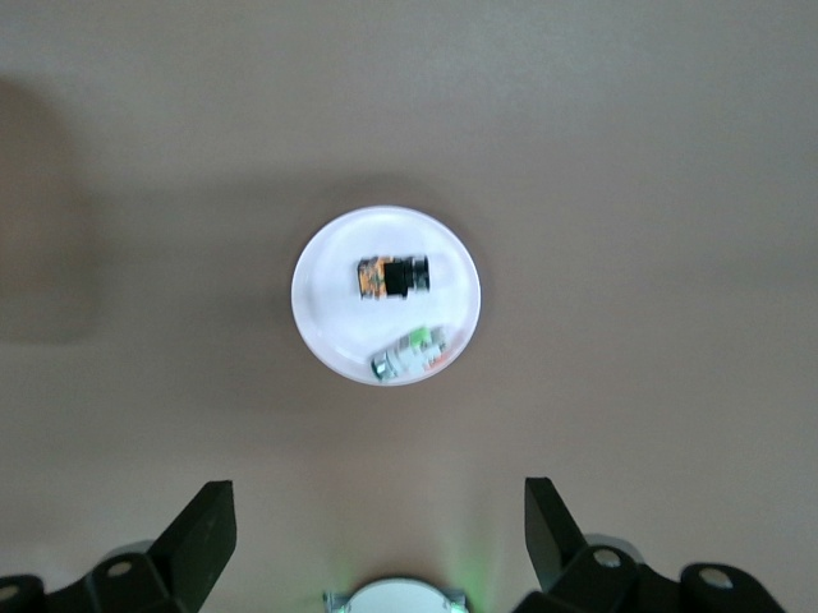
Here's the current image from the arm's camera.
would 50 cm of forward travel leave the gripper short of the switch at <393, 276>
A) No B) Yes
A
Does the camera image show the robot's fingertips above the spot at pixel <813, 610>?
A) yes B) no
A
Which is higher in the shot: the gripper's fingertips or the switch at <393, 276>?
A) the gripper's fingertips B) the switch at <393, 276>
B
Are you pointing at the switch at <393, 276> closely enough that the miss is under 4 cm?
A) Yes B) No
B
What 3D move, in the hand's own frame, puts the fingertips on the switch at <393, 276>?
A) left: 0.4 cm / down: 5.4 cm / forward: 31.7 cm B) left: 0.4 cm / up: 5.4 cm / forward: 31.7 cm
B
